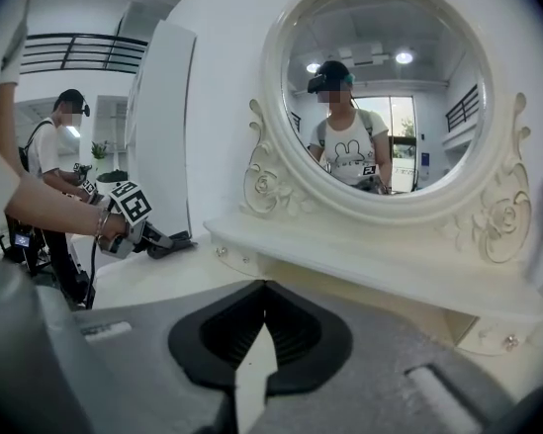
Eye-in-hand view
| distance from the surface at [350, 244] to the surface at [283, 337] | 24 cm |
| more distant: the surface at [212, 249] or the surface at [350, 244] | The surface at [212, 249] |
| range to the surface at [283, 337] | 9 cm |
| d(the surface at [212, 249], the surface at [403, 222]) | 45 cm |
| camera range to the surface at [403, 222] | 21 cm |
